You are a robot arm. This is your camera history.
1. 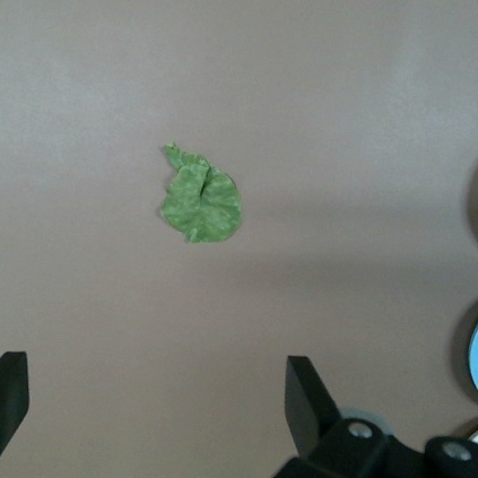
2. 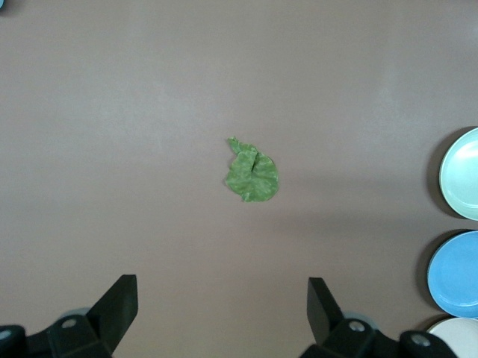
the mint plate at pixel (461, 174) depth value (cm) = 60.0
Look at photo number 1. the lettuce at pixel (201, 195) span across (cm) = 10.0
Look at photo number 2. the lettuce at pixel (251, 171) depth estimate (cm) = 60.3
